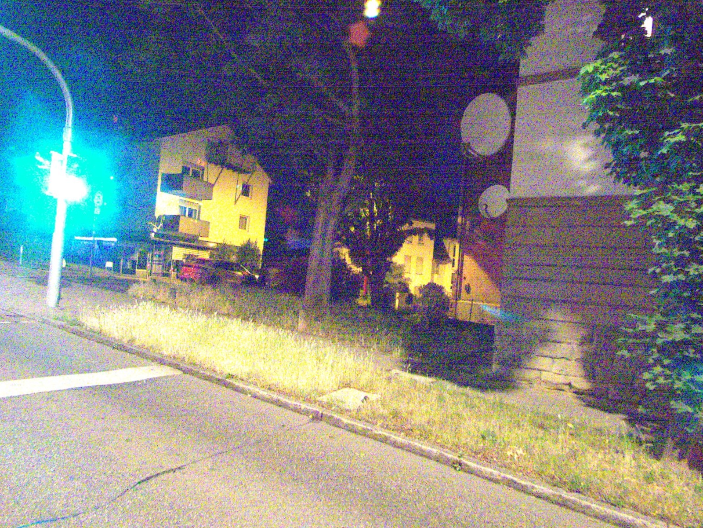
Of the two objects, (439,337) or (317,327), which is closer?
(317,327)

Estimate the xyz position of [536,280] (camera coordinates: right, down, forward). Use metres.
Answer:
(3.02, 0.26, 7.11)

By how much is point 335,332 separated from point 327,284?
95.9 inches

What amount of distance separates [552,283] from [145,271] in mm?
29631

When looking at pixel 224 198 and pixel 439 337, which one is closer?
pixel 439 337

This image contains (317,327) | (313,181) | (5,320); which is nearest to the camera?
(5,320)

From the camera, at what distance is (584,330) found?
262 inches

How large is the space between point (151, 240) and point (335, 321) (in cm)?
2204

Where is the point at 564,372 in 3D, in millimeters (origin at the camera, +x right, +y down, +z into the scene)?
(3304, 1617, 6703)

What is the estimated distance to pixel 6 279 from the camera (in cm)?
1307

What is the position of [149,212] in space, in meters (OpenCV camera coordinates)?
(-13.80, -3.36, 29.54)

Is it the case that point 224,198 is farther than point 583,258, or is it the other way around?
point 224,198

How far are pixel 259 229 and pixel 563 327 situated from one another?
33243 mm

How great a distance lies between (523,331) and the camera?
7077mm

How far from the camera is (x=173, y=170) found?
3026 centimetres

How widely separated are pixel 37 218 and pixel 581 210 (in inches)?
1720

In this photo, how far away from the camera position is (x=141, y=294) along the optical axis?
1263 cm

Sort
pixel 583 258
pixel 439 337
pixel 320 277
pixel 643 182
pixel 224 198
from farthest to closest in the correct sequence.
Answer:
pixel 224 198
pixel 320 277
pixel 439 337
pixel 583 258
pixel 643 182

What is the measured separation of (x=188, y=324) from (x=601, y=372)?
6.74 m

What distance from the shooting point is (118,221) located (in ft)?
103

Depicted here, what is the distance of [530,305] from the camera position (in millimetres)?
7096

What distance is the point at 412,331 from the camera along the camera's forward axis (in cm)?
1112

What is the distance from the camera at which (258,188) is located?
3749cm
